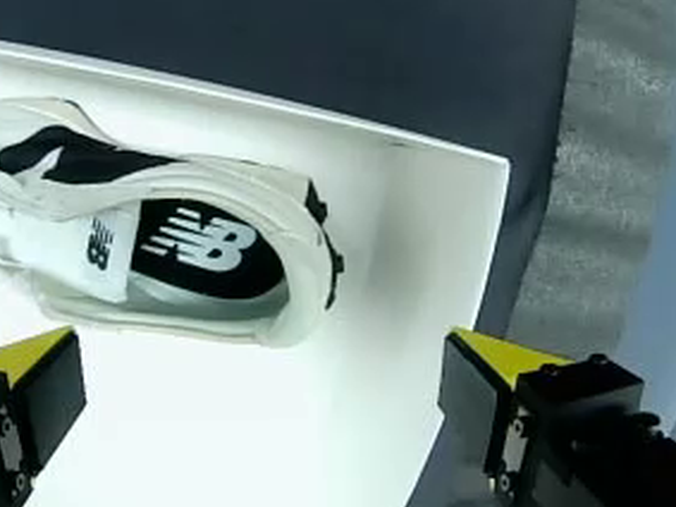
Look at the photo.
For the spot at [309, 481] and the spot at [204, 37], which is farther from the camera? spot at [309, 481]
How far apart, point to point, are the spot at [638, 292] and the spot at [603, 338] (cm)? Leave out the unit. 4.9
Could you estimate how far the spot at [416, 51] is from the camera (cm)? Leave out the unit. 29.9
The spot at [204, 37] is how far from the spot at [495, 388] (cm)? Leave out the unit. 26.6
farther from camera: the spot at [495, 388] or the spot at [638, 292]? spot at [638, 292]
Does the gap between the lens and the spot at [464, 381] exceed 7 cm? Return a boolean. True
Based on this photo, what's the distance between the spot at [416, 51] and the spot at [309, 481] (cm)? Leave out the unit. 31.2
